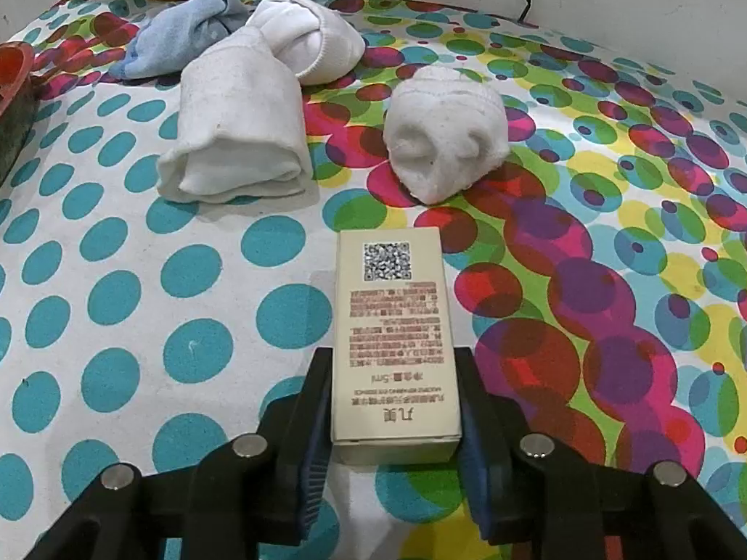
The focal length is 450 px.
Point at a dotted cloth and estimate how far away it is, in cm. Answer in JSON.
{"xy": [670, 286], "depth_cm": 14.7}
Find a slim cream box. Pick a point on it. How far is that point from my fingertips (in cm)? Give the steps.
Where the fingertips would meet: pixel (393, 364), depth ≈ 12.9 cm
Slim cream box: pixel (396, 387), depth ≈ 9.8 cm
Forward = object depth − fingertip depth = 9.8 − 12.9 = -3.1 cm
Right of the fingertips ≈ 0.0 cm
Down from the fingertips ≈ -0.3 cm
Total distance = √(forward² + right² + down²) = √((-3.1)² + 0.0² + (-0.3)²) = 3.1 cm
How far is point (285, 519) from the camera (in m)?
0.065
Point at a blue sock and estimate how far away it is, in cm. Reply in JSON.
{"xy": [202, 20], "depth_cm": 21.6}
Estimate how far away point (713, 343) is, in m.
0.130
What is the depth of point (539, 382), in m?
0.126
